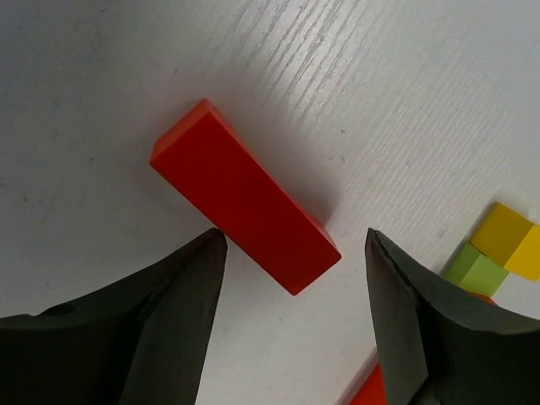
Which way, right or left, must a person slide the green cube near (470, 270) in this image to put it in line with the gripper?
Left

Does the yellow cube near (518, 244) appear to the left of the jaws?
Nope

